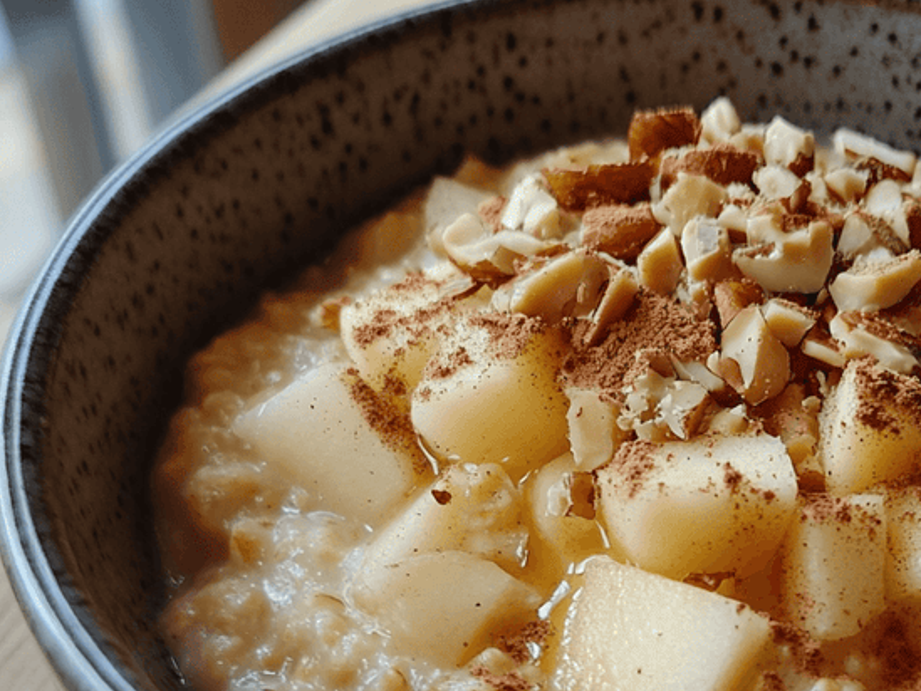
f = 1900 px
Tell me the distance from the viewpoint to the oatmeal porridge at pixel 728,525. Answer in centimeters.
19.7 centimeters
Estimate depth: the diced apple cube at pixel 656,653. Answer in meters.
0.190 meters
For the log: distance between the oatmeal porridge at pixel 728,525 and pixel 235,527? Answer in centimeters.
5.6 centimeters
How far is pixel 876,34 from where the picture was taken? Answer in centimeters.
26.1 centimeters
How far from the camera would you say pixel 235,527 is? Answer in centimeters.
21.0 centimeters
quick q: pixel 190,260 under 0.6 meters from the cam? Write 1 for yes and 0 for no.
1
